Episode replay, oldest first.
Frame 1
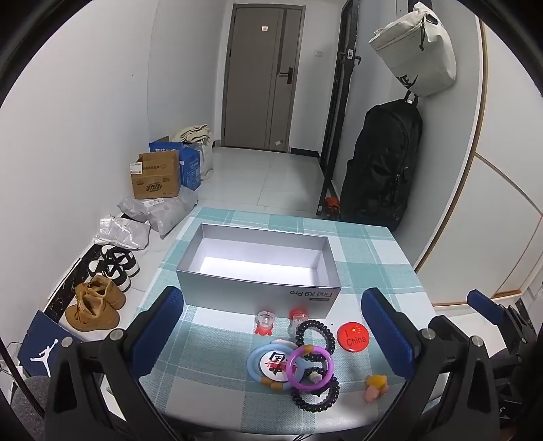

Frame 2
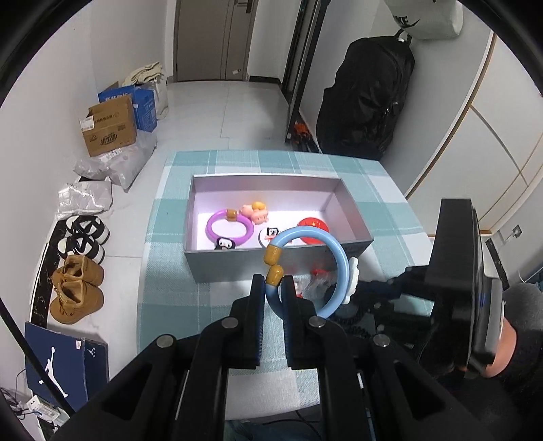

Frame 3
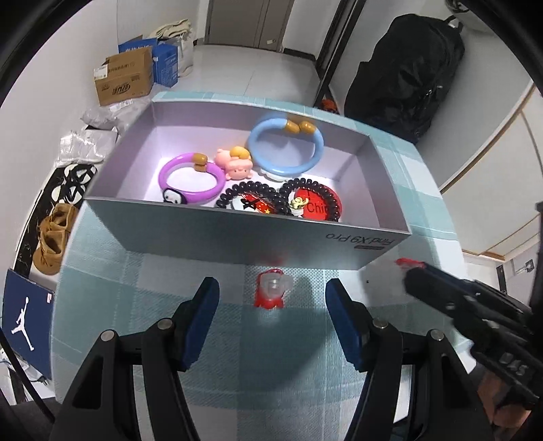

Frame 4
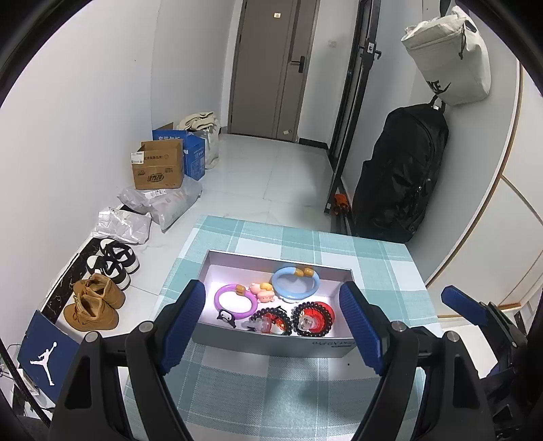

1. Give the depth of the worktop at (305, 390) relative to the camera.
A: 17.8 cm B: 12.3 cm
A: 17.8 cm
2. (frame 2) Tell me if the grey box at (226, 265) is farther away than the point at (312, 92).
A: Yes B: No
B: No
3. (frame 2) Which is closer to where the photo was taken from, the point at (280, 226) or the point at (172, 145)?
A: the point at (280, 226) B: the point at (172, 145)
A: the point at (280, 226)
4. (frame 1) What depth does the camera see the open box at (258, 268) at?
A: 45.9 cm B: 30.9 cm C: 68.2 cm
B: 30.9 cm
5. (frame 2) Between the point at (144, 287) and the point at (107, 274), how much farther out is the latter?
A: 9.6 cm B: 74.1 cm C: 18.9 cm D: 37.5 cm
D: 37.5 cm
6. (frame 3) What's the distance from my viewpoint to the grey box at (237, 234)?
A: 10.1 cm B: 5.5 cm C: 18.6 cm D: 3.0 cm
A: 10.1 cm
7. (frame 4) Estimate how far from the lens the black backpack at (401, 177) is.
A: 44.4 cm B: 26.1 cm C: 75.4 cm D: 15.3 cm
A: 44.4 cm
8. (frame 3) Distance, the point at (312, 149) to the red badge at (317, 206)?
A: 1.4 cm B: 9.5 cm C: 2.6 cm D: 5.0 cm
D: 5.0 cm
